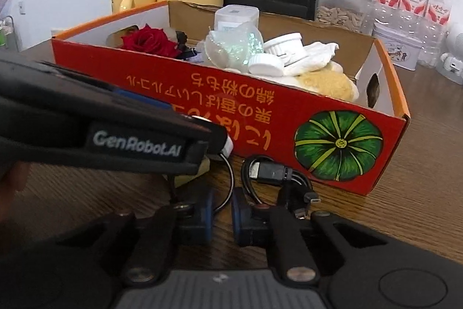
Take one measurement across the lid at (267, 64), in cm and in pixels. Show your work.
True size ≈ 2.9 cm
Edges: (248, 63), (283, 65)
Size in the image = √((283 - 248)² + (65 - 63)²) = 35 px
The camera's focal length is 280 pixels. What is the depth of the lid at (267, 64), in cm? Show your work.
Distance = focal length × true size / size in the image = 280 × 2.9 / 35 = 23.2 cm
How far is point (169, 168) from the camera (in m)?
0.095
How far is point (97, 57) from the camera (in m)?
0.221
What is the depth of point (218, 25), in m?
0.282
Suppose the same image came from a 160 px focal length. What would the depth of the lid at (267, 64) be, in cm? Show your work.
Distance = focal length × true size / size in the image = 160 × 2.9 / 35 = 13.3 cm
